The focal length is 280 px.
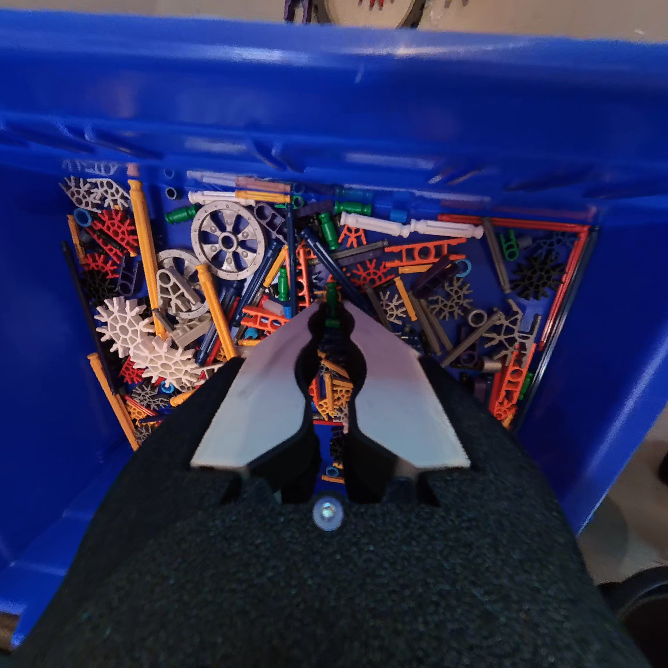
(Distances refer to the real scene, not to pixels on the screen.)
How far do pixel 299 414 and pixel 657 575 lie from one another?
0.179 meters

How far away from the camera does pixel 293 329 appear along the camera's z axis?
109 mm

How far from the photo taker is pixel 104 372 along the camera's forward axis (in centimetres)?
17.4

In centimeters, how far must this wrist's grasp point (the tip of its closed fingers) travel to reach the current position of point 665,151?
11.9

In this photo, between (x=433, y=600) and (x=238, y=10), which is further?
(x=238, y=10)

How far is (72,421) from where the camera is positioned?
16.9 centimetres

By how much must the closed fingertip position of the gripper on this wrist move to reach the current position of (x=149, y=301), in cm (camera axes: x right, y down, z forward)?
(-10.8, -0.3, 1.2)

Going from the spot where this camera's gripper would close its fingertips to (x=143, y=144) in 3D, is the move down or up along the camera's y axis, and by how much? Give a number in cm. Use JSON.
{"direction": "up", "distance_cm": 3.6}

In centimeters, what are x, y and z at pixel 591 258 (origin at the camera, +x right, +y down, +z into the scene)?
(11.9, -3.5, 13.0)

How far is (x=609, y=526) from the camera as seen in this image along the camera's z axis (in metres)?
0.201

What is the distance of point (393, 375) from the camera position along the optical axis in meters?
0.088

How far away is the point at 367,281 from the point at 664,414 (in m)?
0.192

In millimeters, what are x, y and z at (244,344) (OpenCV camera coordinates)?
(-51, 6, 160)

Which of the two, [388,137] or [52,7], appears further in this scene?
[52,7]

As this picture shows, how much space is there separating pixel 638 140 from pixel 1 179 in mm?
211

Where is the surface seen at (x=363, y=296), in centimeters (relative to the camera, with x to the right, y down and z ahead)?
(1.5, -2.0, 14.7)

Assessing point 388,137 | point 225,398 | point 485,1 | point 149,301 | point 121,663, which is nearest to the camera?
point 121,663

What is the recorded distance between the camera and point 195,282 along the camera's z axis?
0.159 meters

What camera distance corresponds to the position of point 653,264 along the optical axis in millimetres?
104

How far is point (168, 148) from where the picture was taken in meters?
0.079

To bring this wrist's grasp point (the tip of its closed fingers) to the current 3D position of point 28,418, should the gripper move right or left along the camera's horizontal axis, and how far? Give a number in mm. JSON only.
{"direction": "left", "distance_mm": 159}

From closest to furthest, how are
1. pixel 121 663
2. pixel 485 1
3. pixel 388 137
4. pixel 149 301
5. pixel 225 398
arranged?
pixel 121 663, pixel 388 137, pixel 225 398, pixel 485 1, pixel 149 301

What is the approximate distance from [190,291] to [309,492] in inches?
5.99

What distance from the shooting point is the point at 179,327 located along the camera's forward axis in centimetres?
15.5

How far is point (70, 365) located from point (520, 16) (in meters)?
0.269

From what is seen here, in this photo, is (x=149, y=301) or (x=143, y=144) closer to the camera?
(x=143, y=144)

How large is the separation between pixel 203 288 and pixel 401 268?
10.3 cm
